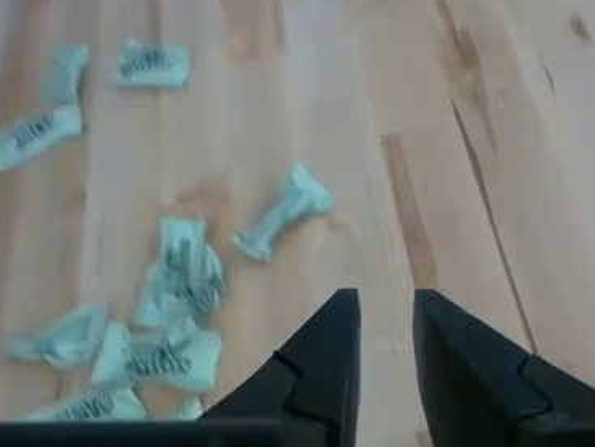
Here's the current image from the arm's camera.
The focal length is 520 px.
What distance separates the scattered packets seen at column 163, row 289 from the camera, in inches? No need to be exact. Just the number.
11

